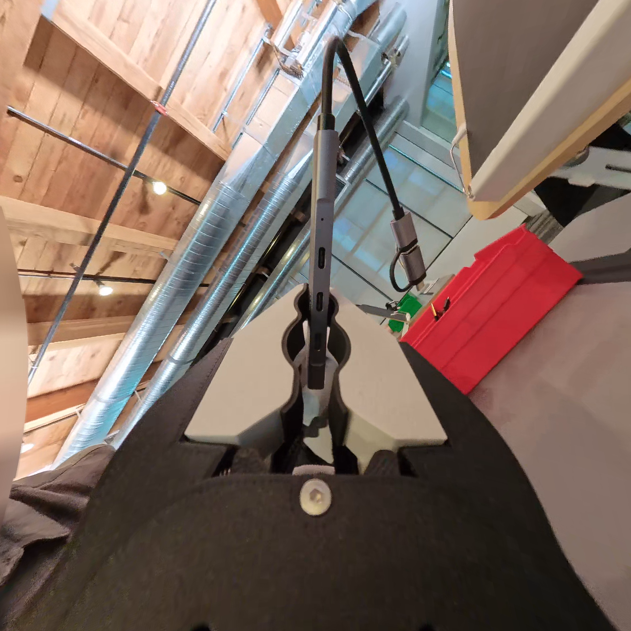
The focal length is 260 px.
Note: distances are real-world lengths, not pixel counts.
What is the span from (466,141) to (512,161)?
4.70 inches

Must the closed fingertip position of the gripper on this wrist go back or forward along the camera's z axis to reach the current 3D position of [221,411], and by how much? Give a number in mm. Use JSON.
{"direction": "back", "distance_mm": 83}

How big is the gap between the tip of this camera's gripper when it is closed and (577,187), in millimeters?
1253

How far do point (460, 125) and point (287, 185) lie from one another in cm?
339.7

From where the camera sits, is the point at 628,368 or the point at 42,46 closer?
the point at 628,368

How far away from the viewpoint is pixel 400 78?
3.85m

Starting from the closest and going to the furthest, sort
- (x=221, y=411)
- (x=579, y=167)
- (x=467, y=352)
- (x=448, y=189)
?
(x=221, y=411) → (x=579, y=167) → (x=467, y=352) → (x=448, y=189)

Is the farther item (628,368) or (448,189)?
(448,189)

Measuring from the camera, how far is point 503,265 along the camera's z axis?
1.192ft

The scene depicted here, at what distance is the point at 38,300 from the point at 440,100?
20.212ft

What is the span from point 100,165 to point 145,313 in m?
1.53

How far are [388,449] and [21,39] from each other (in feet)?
7.09

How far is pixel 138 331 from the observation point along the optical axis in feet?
10.39

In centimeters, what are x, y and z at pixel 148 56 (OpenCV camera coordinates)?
(-126.0, -195.5, 200.0)

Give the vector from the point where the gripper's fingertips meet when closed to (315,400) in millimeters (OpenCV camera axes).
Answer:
(0, 85, 64)

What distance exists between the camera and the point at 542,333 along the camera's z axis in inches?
13.43

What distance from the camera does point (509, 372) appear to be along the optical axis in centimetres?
34.1

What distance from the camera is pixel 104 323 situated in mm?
3217

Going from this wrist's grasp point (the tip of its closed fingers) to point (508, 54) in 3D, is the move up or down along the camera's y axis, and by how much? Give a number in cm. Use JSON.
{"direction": "up", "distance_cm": 14.7}

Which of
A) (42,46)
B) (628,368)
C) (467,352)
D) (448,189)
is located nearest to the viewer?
(628,368)

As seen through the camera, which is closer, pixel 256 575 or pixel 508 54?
pixel 256 575

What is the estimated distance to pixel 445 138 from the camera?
4458 millimetres

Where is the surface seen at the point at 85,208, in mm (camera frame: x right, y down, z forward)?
(-2029, -944, 2336)

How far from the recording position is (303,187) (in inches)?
137.00

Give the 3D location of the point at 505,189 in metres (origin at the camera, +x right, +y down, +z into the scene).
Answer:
(0.133, -0.088, 0.184)

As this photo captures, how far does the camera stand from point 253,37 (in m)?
2.50

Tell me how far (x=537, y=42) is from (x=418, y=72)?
4798mm
